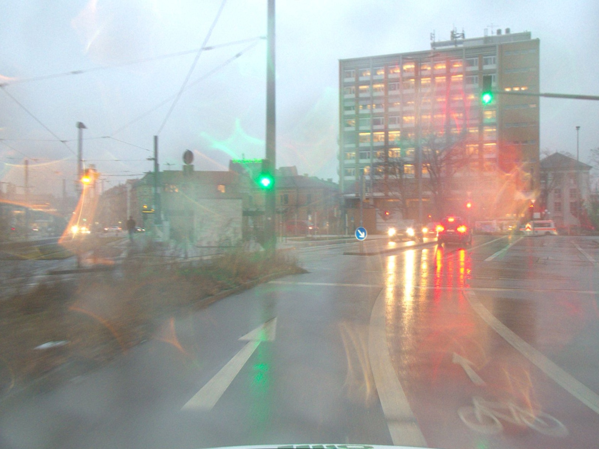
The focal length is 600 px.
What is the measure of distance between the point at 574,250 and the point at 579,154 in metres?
8.30

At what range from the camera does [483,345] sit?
7.90m

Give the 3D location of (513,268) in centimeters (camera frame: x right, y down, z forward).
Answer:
(2272, 442, 6448)

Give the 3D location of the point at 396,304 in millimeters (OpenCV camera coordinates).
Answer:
(4490, 3524, 27981)

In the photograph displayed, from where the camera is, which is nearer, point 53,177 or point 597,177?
point 53,177

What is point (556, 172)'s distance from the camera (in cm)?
5577

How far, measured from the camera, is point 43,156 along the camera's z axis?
2286cm

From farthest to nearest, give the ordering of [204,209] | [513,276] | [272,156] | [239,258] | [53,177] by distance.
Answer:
[513,276] → [204,209] → [53,177] → [272,156] → [239,258]

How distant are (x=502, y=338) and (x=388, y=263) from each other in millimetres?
19864

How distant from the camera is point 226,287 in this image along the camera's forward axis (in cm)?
1262

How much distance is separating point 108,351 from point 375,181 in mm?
22575

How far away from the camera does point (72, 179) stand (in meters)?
20.1

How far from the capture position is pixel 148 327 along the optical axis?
8.26 m

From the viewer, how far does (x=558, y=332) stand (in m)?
8.93

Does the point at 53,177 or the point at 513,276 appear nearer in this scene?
the point at 53,177

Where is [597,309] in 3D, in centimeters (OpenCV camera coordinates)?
(2660, 729, 5424)

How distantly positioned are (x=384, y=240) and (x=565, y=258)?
112 ft

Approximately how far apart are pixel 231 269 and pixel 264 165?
4.50 m

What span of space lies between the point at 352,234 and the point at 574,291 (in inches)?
1387

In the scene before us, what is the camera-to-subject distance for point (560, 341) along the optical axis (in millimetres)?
8195

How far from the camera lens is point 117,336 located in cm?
729

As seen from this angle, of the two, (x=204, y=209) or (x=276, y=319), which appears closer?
(x=276, y=319)

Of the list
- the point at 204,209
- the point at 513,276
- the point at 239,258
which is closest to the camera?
the point at 239,258
